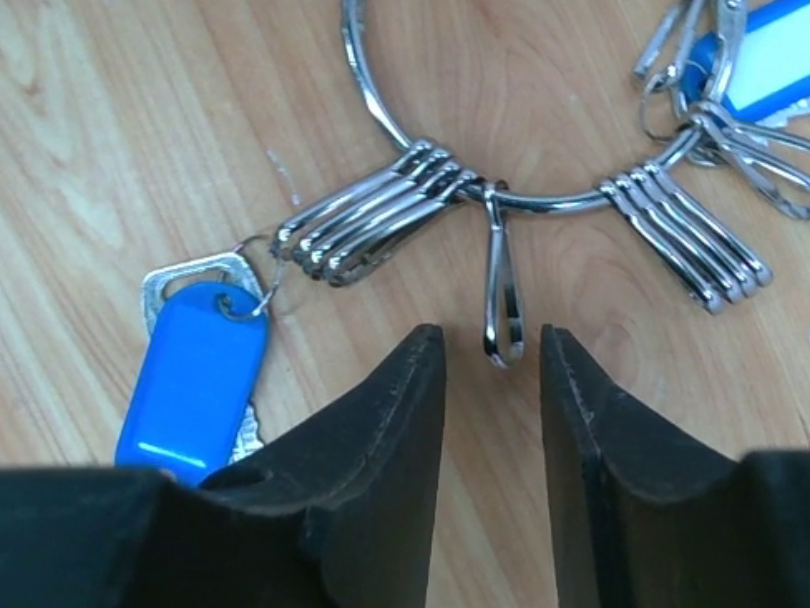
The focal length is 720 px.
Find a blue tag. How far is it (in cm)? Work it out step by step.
Location: (206, 348)
Edges: (143, 365), (249, 398)
Size in pixels = sqrt((249 - 143)^2 + (398 - 365)^2) = 111 px
Actual size ≈ 2.2 cm
Distance from the camera = focal length * actual size / size in pixels = 720 * 2.2 / 111 = 14.3 cm
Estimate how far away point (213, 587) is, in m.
0.04
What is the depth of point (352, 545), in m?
0.06
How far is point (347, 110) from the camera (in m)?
0.15
